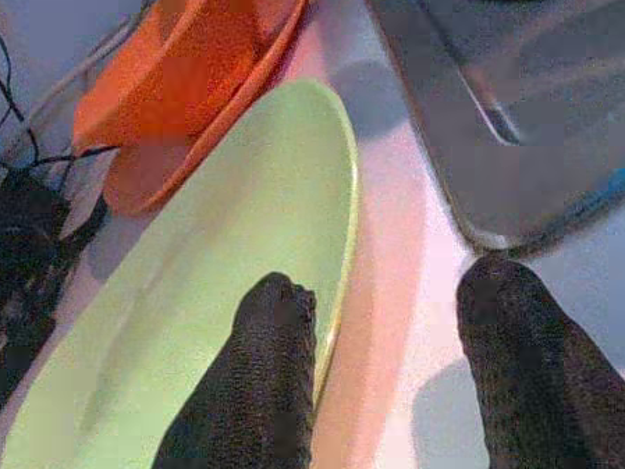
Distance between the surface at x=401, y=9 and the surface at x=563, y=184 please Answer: Approximately 15.0 cm.
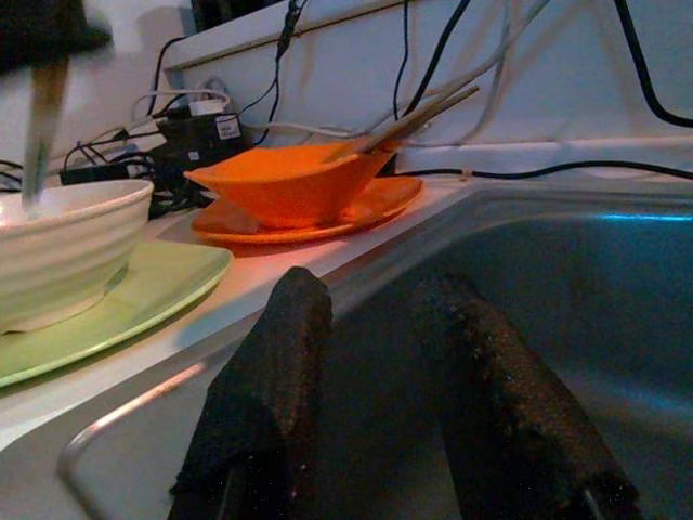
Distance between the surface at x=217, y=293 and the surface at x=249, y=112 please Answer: Approximately 48.4 cm.
